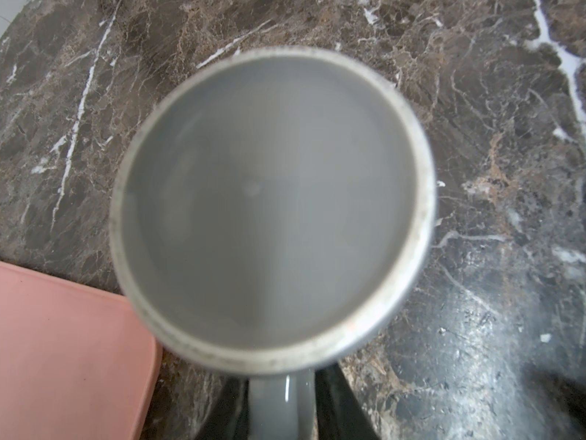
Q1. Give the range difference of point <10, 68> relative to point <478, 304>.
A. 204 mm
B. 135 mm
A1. B.

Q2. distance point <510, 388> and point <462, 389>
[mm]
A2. 23 mm

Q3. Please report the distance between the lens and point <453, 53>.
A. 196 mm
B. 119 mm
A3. A.

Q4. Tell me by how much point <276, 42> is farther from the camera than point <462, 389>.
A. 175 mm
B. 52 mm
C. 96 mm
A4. C.

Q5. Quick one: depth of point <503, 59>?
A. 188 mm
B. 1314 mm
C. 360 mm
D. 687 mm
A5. A.

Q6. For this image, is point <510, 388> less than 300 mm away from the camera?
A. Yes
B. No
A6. A.

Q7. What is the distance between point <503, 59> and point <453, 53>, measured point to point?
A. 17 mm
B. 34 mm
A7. B.

